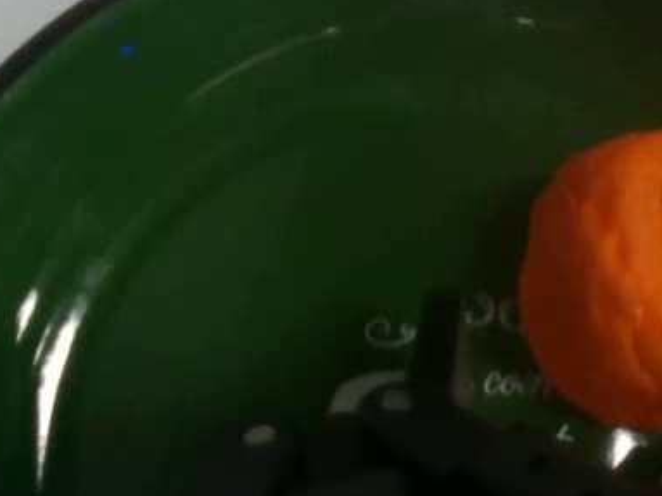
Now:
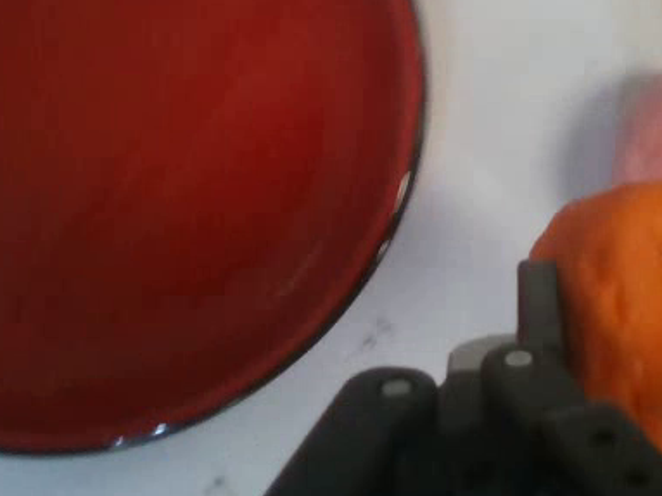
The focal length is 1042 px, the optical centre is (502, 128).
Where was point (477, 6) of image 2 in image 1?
out of view
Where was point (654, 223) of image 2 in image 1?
moved
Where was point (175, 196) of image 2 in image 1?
out of view
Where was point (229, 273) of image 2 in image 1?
out of view
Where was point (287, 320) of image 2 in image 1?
out of view
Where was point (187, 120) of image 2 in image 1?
out of view
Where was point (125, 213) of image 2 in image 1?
out of view
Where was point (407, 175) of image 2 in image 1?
out of view
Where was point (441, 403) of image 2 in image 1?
on the gripper
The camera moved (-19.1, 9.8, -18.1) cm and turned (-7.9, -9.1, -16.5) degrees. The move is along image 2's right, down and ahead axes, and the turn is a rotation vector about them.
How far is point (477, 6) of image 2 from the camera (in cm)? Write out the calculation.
Same point in image 1: out of view, so can't triangulate
Estimated depth ~ 39.1 cm
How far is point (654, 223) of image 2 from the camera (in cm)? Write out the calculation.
Same point in image 1: it moved, so can't triangulate
Estimated depth ~ 16.6 cm
